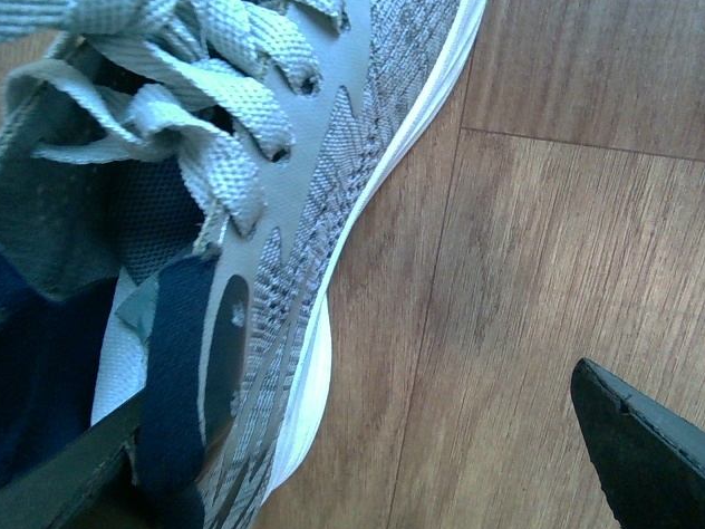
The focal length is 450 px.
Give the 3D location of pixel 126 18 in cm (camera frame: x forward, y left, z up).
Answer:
(6.6, 3.4, 3.7)

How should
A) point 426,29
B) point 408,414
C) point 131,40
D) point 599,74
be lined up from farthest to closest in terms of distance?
point 408,414
point 599,74
point 426,29
point 131,40

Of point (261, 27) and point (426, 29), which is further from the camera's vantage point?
point (426, 29)

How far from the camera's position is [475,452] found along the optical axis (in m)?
0.17

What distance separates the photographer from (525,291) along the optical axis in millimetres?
156

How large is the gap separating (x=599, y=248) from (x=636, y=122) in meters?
0.04

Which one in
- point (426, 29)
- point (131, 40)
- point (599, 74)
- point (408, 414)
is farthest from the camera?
point (408, 414)

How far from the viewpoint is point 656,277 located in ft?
0.48

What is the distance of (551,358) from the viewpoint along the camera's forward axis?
0.16m

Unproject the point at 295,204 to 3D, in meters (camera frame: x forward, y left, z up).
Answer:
(0.084, 0.011, 0.011)

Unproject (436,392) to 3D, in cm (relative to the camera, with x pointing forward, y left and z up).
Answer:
(17.0, -3.2, -4.9)

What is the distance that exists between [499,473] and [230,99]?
168 mm

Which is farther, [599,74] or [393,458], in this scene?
[393,458]

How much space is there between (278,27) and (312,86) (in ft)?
0.04

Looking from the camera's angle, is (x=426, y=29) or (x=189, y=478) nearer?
(x=189, y=478)

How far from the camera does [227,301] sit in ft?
0.24

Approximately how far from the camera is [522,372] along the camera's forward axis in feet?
0.53

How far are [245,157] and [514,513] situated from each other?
17.7cm

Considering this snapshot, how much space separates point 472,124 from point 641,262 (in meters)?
0.07

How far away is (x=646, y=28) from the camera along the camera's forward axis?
0.439ft

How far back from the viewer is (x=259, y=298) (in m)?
0.08

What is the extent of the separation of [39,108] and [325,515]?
0.605 feet

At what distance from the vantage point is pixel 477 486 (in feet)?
0.57
